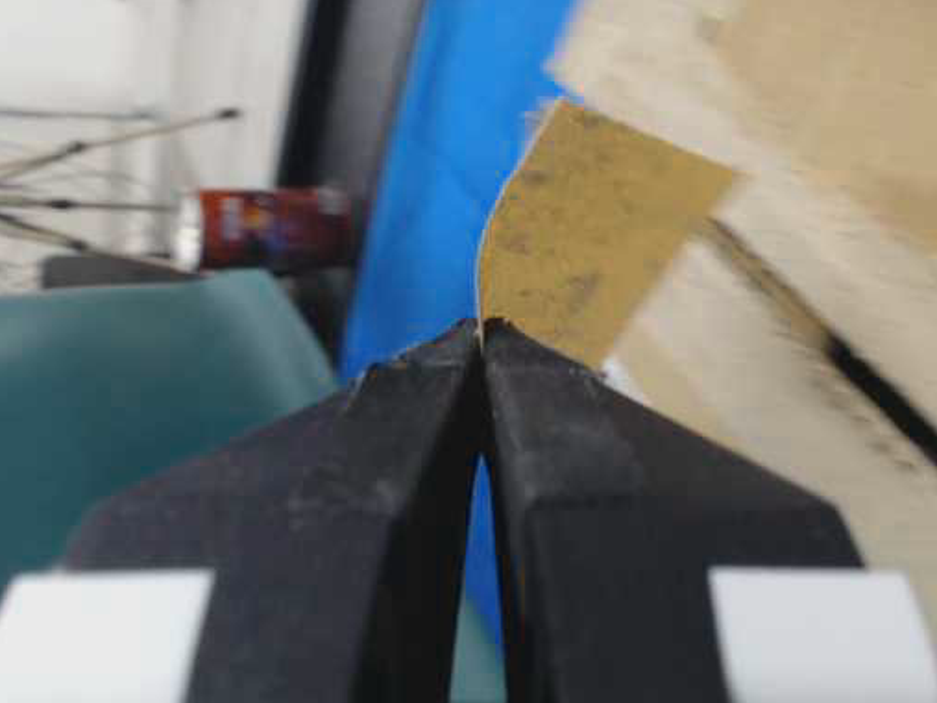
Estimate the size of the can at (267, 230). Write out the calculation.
Physical span ≈ 12.9 cm
Opposite edges: (176, 232), (351, 229)
Apparent span = √((351 − 176)² + (232 − 229)²) = 175 px
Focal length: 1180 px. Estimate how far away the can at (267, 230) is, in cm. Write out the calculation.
Distance = focal length × physical span ÷ apparent span = 1180 × 12.9 ÷ 175 = 87.0 cm
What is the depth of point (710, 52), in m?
0.239
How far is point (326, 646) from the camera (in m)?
0.064
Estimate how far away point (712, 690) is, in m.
0.062
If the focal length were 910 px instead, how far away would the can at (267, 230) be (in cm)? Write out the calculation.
Distance = focal length × physical span ÷ apparent span = 910 × 12.9 ÷ 175 = 67.1 cm
